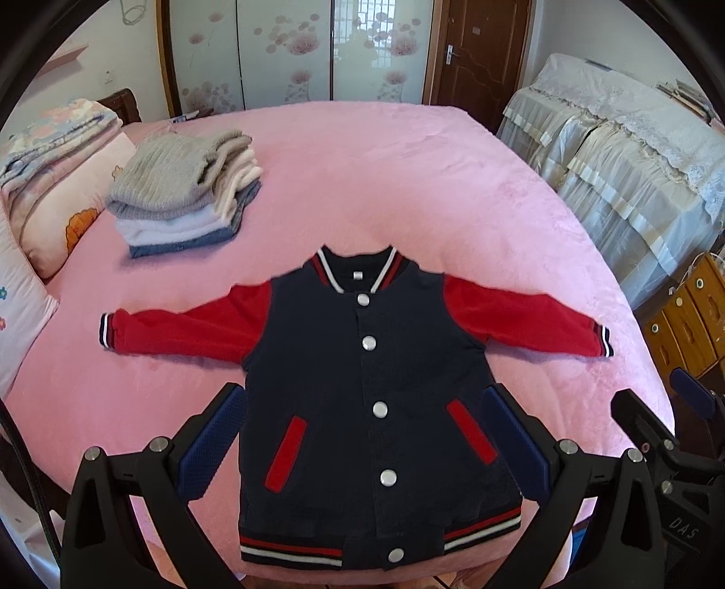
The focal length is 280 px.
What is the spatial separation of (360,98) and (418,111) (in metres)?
0.892

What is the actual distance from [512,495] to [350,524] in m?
0.179

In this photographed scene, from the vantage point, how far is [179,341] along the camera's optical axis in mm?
316

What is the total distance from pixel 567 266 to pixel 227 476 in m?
0.671

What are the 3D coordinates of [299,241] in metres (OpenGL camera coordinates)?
(-0.107, 0.115, -0.470)

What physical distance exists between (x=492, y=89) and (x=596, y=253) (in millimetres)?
2636

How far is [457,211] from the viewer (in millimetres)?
535

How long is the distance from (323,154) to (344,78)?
150.4 cm

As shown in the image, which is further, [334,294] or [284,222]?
[284,222]

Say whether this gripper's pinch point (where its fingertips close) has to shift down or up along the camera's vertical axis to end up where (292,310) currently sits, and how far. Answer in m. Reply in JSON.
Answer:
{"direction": "up", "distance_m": 0.031}

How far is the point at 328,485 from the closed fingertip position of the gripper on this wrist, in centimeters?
17.8

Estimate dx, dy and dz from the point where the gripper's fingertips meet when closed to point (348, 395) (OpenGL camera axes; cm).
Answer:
(-1.3, -6.3, -17.0)

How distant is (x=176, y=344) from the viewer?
1.032 feet

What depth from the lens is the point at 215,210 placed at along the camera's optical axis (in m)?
0.416

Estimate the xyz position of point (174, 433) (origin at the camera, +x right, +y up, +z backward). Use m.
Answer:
(-0.229, -0.155, -0.260)

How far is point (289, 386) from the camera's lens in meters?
0.299

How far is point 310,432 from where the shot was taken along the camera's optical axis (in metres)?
0.270

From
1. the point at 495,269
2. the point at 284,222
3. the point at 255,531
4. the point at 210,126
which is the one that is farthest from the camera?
the point at 210,126

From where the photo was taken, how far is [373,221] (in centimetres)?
50.5

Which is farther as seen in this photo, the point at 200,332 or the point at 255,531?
the point at 200,332

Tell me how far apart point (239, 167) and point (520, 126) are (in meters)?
1.774

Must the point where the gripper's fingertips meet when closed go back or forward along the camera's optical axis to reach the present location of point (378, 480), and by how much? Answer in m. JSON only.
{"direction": "forward", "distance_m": 0.111}

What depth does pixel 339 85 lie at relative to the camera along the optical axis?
1.585m

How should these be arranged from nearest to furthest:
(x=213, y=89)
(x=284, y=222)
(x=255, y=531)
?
(x=255, y=531)
(x=284, y=222)
(x=213, y=89)

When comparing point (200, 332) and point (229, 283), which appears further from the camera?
point (229, 283)

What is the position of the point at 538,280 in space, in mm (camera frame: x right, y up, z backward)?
(318, 48, -425)

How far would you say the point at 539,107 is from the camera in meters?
1.083
